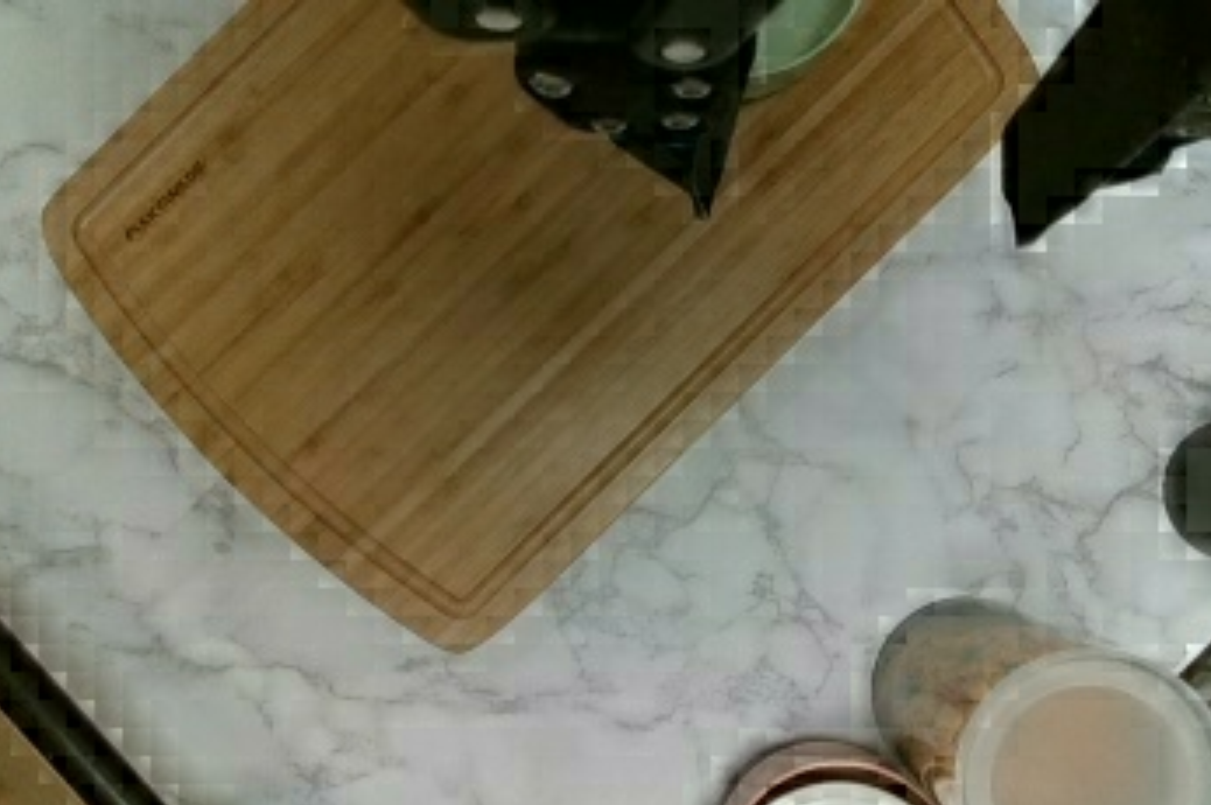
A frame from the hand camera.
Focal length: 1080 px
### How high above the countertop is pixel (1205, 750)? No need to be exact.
155 millimetres

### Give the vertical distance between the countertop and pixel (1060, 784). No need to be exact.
152 millimetres

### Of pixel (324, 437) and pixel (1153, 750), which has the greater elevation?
Pixel (1153, 750)

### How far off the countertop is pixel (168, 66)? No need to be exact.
0 millimetres

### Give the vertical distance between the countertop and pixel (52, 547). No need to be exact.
0 millimetres

